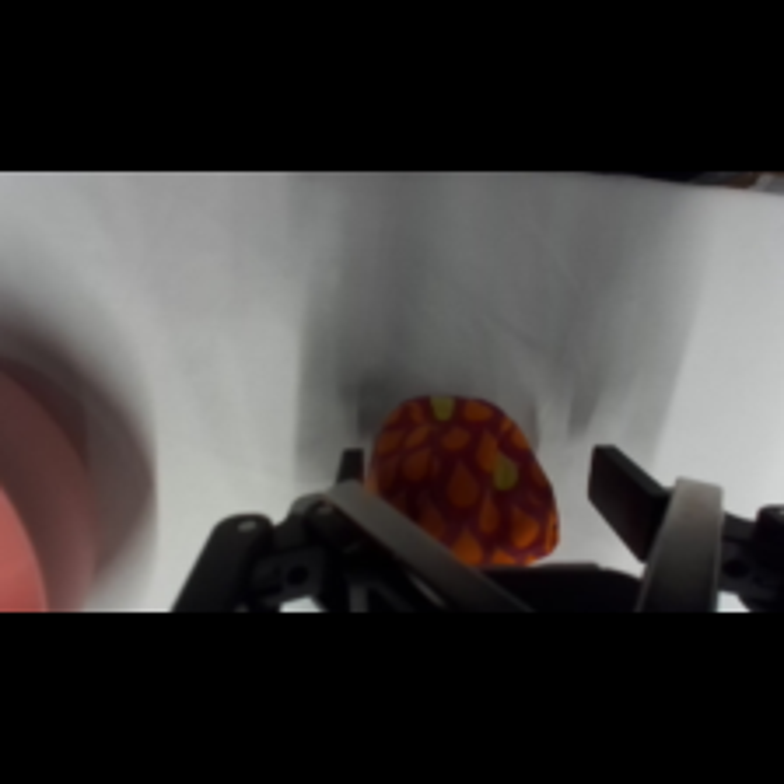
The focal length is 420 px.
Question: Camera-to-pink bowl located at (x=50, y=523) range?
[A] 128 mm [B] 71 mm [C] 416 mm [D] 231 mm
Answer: A

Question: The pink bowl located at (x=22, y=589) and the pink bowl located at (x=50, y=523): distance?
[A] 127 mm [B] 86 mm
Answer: B

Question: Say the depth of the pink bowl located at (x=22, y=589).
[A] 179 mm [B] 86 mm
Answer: A

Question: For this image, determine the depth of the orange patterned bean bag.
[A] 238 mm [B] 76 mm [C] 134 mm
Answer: C

